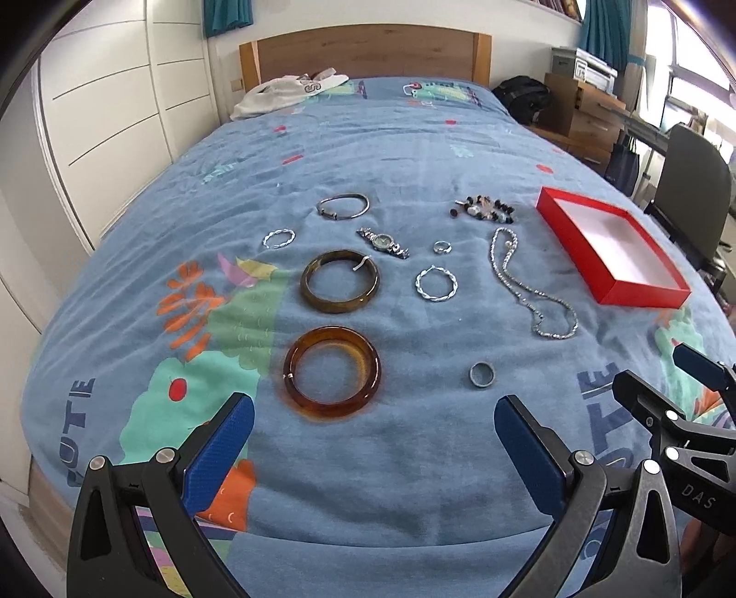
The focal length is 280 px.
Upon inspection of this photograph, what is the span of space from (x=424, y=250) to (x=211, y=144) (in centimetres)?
91.4

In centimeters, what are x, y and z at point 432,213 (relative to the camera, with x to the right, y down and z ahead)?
(7.5, -12.6, 33.8)

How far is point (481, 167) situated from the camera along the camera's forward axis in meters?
0.462

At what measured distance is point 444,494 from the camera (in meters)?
0.151

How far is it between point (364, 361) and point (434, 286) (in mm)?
102

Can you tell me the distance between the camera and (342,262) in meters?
0.290

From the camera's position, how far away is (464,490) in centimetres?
15.2

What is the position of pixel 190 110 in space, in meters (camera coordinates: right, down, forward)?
(-1.079, -1.200, 1.079)

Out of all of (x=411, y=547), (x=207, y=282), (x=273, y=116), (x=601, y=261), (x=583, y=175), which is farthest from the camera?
(x=273, y=116)

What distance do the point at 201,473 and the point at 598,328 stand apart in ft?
1.064

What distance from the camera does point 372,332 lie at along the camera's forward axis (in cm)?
23.8

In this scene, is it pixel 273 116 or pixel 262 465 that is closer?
pixel 262 465

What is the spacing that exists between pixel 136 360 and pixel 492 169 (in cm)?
62.7

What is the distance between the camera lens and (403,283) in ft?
0.892

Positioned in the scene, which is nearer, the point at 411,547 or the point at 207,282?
the point at 411,547

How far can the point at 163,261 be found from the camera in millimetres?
309

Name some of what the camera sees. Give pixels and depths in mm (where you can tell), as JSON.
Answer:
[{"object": "bed", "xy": [414, 152], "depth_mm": 495}, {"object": "amber bangle", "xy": [332, 371]}]

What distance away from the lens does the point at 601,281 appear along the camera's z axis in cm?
22.8
